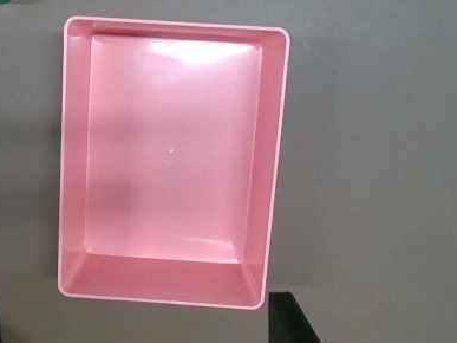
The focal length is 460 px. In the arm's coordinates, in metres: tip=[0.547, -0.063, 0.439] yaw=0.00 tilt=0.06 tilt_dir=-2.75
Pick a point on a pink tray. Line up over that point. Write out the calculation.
Pink tray: pixel (174, 104)
Spot straight below the gripper: (173, 130)
Offset right in the image ≈ 0.002 m
Offset up in the image ≈ 0.034 m
Image right, in the arm's axes = (cos(yaw), sin(yaw)) = (cos(0.00), sin(0.00)) = (1.000, 0.000)
Image up, in the arm's axes = (-sin(yaw), cos(yaw)) = (0.000, 1.000)
Move = offset right · image right + offset up · image up = 0.002 · (1.000, 0.000) + 0.034 · (0.000, 1.000) = (0.002, 0.034) m
Target = tip + move = (0.547, -0.063) + (0.002, 0.034) = (0.549, -0.029) m
Length of the move = √(0.002² + 0.034²) = 0.034 m
Lined up before moving (within 0.02 m)? 0.034 ≥ 0.02, so no
